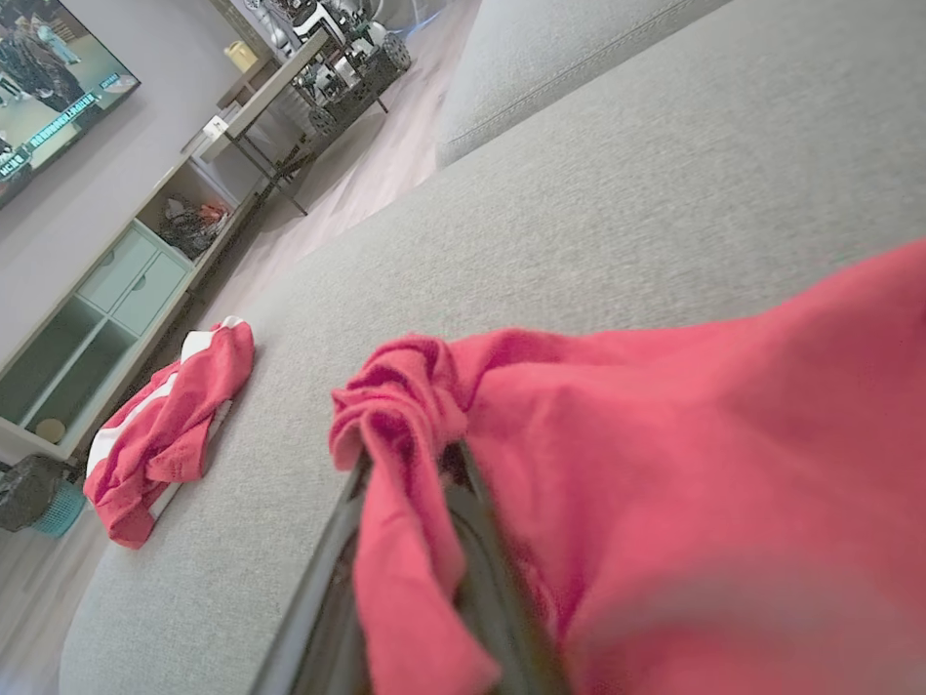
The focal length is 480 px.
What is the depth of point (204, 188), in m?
2.45
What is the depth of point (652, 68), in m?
0.27
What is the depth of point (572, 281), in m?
0.20
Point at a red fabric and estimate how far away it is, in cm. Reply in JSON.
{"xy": [153, 460], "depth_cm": 33.7}
